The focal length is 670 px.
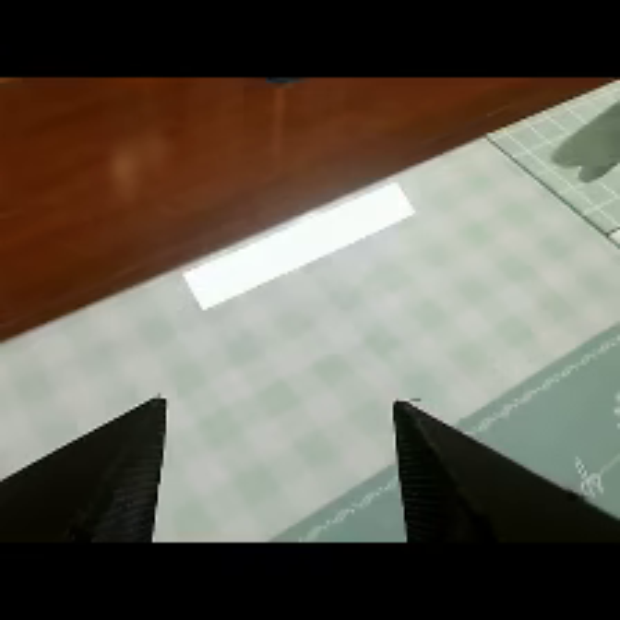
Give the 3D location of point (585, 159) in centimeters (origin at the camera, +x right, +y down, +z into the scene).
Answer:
(46.7, -25.5, 104.8)

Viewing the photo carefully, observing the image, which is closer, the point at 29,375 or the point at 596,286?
the point at 29,375

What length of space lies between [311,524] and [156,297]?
0.342 meters

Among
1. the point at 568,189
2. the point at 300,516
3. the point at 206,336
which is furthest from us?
the point at 568,189

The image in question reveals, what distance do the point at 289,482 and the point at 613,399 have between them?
1.333 ft

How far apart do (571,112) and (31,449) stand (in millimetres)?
982

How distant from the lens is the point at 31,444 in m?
0.714

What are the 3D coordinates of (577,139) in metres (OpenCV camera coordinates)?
(0.465, -0.293, 1.073)

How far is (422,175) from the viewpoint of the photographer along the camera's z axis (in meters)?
1.003

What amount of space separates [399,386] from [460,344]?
0.341 feet

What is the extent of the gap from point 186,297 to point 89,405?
0.601 ft

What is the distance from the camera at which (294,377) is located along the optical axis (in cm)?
78.4

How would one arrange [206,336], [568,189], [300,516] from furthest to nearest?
[568,189]
[206,336]
[300,516]

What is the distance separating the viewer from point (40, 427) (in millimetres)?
725

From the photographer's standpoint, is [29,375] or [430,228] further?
[430,228]

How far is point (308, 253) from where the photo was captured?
2.948ft

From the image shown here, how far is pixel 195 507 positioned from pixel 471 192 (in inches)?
24.13

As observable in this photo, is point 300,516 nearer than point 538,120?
Yes

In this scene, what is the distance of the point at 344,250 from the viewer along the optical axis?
0.905 m

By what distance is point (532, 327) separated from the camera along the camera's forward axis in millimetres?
852

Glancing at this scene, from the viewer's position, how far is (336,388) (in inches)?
30.72

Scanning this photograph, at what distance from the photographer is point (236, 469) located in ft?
2.341

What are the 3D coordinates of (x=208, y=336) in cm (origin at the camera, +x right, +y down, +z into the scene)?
(-9.7, 1.9, 81.0)
